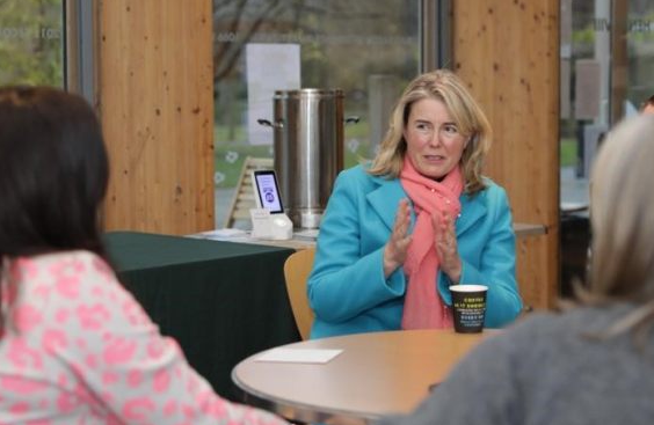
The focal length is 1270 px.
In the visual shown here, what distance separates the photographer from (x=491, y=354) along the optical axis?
57.7 inches

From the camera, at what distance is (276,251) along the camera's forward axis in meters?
4.43

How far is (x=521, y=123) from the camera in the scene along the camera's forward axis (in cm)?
682

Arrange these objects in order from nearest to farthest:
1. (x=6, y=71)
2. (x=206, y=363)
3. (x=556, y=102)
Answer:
(x=206, y=363), (x=6, y=71), (x=556, y=102)

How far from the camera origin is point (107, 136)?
554 cm

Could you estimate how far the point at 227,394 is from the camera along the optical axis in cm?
424

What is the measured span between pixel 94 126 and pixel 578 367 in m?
0.83

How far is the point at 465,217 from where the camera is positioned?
3.58m

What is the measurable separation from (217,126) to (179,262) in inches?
91.0

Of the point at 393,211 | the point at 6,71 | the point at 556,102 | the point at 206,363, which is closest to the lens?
the point at 393,211

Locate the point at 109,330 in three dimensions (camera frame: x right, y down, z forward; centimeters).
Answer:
(-30, 16, 179)

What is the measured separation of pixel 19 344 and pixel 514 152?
530 centimetres

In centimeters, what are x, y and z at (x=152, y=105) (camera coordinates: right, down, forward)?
(-76, -47, 562)

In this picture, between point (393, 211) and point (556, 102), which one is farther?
point (556, 102)

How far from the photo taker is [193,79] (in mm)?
5728

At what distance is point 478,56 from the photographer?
6.95 meters

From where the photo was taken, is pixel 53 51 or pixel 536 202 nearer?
pixel 53 51

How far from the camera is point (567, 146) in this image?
288 inches

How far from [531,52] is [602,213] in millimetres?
5375

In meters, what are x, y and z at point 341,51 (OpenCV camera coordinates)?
(0.08, -0.86, 6.78)

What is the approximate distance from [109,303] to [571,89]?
230 inches

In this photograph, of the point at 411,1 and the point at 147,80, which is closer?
the point at 147,80

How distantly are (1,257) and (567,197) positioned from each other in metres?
5.85
